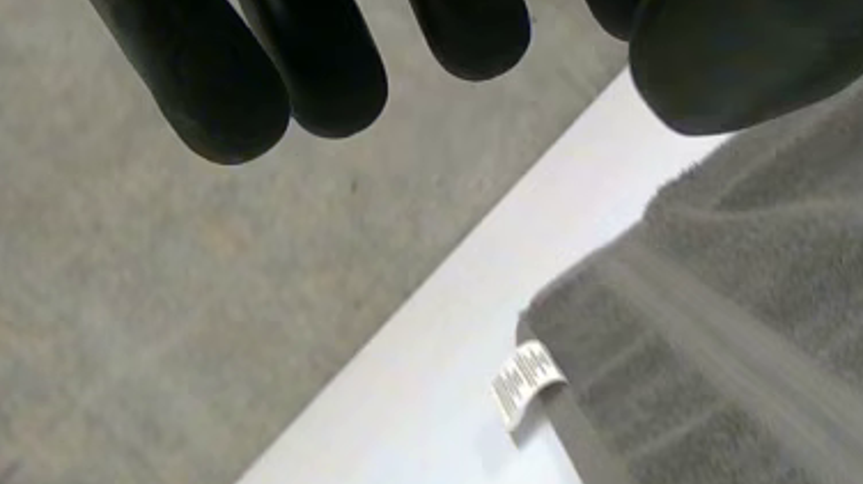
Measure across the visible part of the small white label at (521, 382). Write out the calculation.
True span: about 4.4 cm
Edge pixels: (498, 406), (550, 355)
Span in pixels = sqrt((550 - 498)^2 + (406 - 355)^2) = 73 px
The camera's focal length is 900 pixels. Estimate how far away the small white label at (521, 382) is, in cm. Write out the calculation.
Depth = focal length * true span / span in pixels = 900 * 4.4 / 73 = 54.2 cm
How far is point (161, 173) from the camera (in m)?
0.694
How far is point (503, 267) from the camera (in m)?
0.675
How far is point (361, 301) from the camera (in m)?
0.749
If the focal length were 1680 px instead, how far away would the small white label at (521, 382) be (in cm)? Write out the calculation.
Depth = focal length * true span / span in pixels = 1680 * 4.4 / 73 = 101.3 cm
